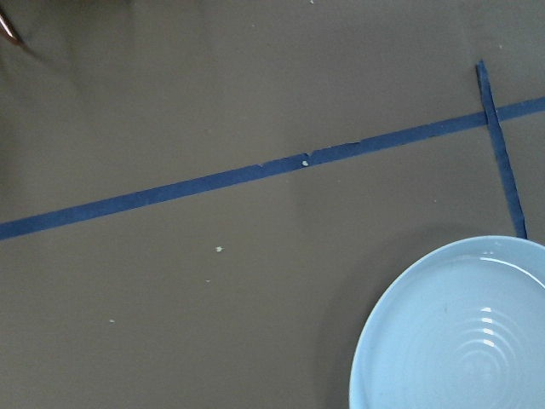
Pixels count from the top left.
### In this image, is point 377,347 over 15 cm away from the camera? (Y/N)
Y

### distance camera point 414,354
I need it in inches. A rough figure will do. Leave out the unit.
10

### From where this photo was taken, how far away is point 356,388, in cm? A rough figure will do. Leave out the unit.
24

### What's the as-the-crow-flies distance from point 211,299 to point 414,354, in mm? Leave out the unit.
133

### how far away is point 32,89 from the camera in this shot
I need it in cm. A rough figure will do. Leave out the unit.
24

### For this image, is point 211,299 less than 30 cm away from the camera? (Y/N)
Y

